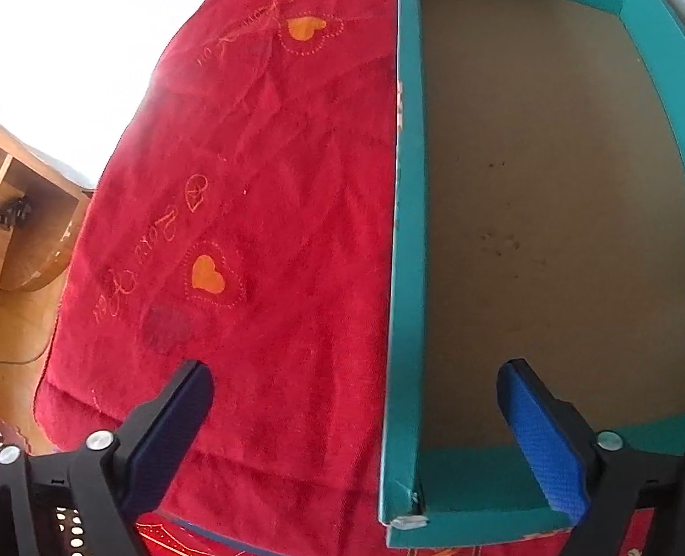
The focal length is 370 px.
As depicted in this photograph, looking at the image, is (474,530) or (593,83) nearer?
(474,530)

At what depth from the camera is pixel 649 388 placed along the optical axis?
13.3 centimetres

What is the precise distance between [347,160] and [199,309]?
101 mm

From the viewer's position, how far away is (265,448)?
0.151 meters

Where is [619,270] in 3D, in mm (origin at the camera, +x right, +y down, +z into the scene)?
(136, -2, 148)

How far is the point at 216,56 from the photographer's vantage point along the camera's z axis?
0.206 meters

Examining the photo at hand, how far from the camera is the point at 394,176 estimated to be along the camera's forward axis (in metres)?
0.172

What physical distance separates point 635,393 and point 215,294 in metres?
0.210

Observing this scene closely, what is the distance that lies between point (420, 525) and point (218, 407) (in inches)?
4.15

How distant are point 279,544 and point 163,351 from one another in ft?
0.351

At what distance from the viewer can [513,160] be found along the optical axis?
0.166 meters

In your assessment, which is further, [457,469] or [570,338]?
[570,338]

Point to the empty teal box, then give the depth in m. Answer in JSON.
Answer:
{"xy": [406, 227], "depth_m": 0.108}

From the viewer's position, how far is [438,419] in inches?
5.71

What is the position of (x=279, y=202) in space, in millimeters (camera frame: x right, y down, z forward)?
(-30, -36, 176)

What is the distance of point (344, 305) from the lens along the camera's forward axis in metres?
0.161

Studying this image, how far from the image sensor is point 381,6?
0.662ft

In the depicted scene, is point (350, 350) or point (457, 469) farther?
point (350, 350)
